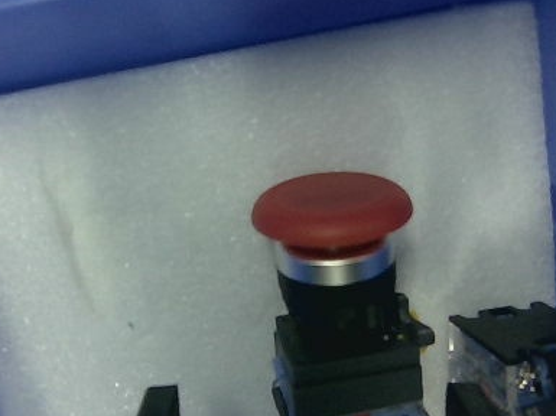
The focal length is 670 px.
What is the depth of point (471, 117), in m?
0.175
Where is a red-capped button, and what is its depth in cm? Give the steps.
Pixel: (332, 211)
Endpoints: (253, 211), (412, 211)
Apparent size = 412 - 253 = 159 px
Physical size: about 3.7 cm
Distance from the camera = focal length * physical size / apparent size = 670 * 3.7 / 159 = 15.6 cm
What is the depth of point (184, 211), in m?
0.177
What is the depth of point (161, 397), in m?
0.147
